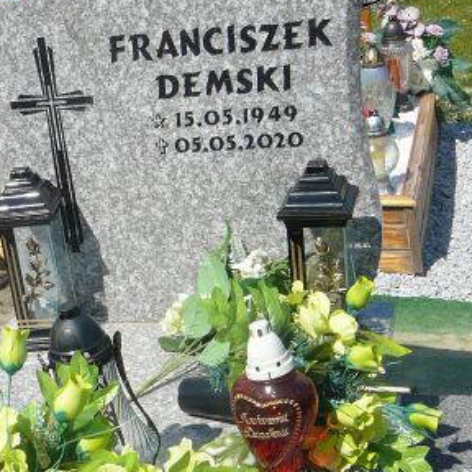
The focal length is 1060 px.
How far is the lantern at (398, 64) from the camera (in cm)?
450.0
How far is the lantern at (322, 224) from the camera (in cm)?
206.4
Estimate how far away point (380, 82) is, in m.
4.125
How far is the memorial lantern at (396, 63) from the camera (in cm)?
450.0
